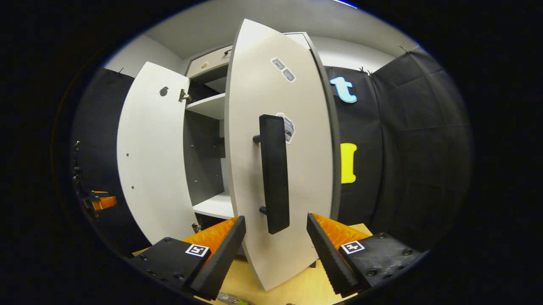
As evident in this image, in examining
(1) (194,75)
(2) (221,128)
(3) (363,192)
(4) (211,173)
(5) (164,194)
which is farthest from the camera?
(3) (363,192)

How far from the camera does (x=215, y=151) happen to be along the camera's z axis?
0.623 m

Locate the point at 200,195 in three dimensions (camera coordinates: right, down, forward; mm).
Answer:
(-301, 188, 486)

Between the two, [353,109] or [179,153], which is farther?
[353,109]

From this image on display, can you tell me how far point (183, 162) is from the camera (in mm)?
409

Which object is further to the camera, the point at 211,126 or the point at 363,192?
the point at 363,192

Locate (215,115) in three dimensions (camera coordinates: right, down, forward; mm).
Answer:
(-272, -217, 578)

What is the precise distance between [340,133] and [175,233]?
106.5 centimetres

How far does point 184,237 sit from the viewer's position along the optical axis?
32.5 centimetres

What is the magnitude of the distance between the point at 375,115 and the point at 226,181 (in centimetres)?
115.4

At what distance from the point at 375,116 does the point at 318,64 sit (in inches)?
32.10

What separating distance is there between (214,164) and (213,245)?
582 millimetres

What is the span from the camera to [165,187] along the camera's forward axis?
0.313 meters

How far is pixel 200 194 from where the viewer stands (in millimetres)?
487

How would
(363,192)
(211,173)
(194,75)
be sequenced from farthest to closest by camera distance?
(363,192) → (211,173) → (194,75)

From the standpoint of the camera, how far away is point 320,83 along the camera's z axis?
11.48 inches

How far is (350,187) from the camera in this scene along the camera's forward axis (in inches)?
32.01

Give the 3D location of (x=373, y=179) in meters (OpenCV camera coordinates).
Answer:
(0.738, 0.196, 0.781)

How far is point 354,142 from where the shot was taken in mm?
807

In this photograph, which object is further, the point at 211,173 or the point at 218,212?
the point at 211,173

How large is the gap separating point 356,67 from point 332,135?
118.1 cm

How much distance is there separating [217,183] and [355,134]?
3.040 feet

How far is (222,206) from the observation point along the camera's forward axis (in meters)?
0.463
